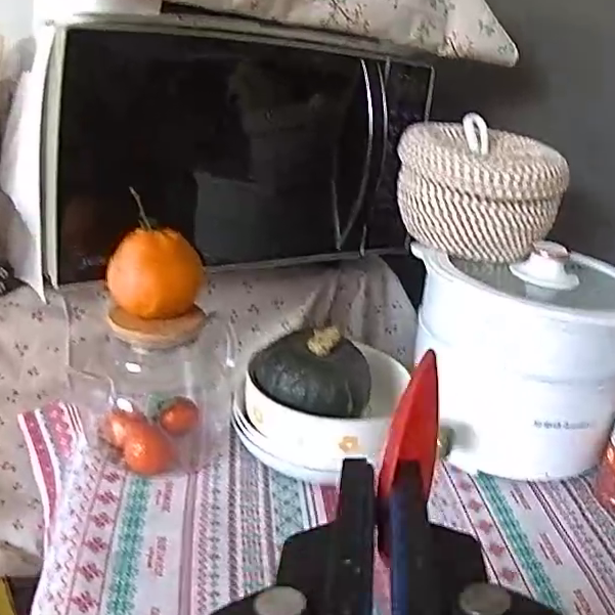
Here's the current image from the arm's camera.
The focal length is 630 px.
Hey, can you tell me if the squash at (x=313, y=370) is wider than 6 cm? Yes
The squash stays where it is. Does the white pot at (x=535, y=343) need to be moved left or right to reach it? left
